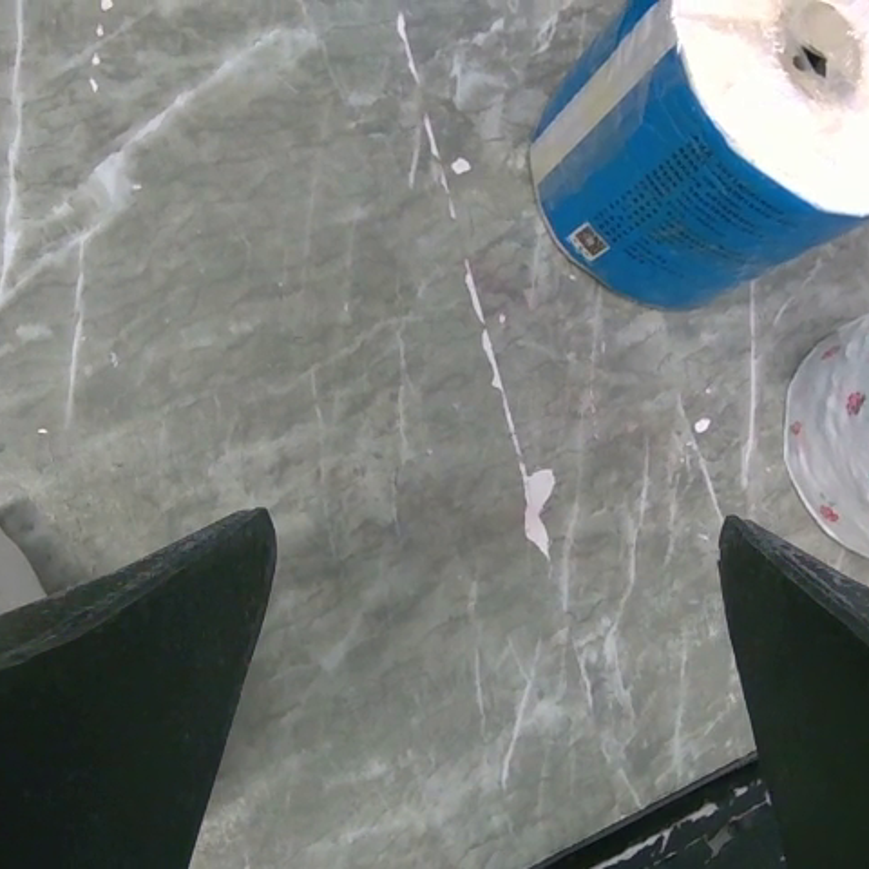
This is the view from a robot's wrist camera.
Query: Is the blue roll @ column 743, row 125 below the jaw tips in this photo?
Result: no
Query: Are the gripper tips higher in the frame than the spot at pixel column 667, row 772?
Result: yes
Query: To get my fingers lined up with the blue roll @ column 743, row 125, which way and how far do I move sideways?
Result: 6.8 centimeters right
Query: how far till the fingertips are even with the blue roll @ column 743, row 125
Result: 13.1 centimeters
